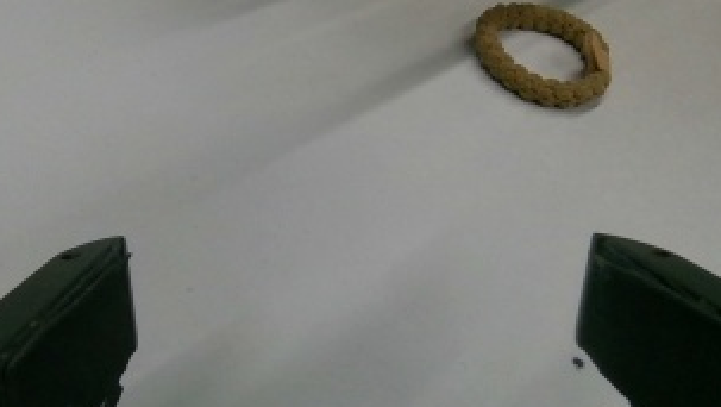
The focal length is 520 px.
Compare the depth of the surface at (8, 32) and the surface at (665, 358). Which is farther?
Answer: surface at (8, 32)
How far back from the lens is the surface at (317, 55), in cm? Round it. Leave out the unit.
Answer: 20
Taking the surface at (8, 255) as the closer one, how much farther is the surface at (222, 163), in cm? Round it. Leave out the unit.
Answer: 3
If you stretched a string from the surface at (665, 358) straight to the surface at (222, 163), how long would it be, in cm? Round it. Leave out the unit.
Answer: 12
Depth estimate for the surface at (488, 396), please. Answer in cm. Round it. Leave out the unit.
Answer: 13
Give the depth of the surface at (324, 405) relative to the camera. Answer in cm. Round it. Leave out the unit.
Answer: 12
